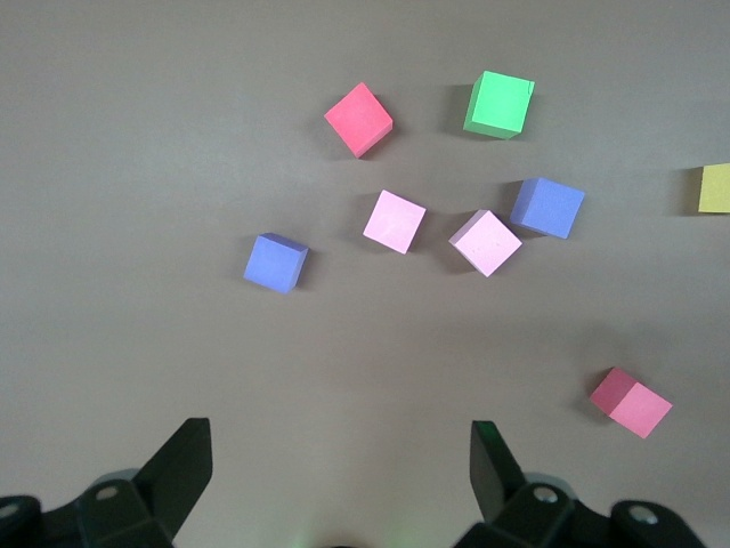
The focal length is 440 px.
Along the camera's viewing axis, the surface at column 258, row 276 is 0.57 m out.
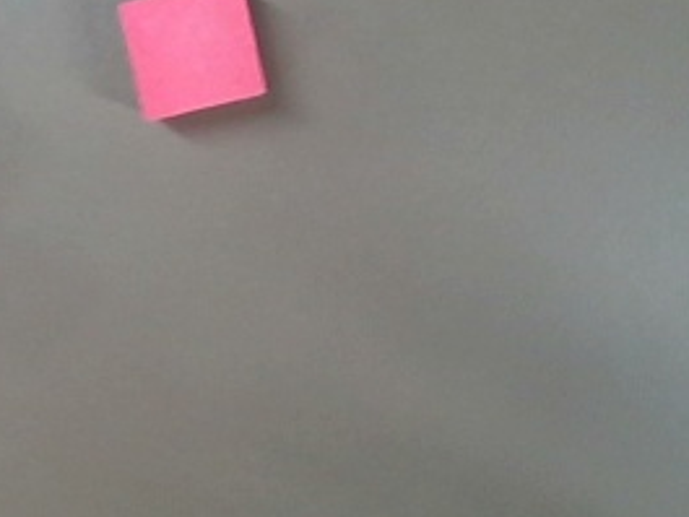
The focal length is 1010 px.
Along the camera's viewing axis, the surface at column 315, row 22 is 0.55 m out.
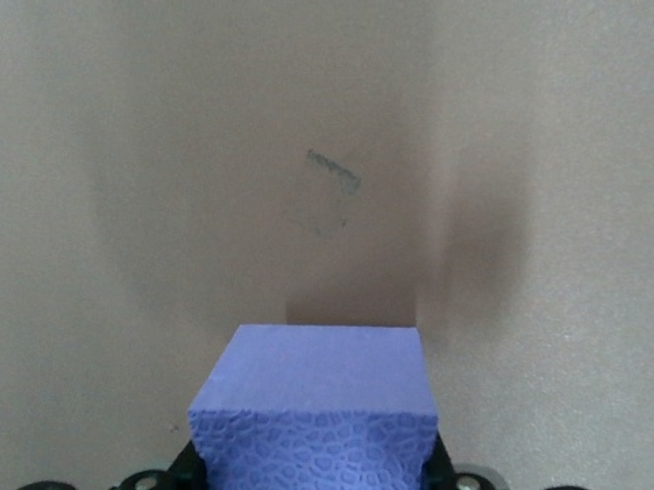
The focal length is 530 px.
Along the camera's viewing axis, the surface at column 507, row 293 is 0.17 m out.
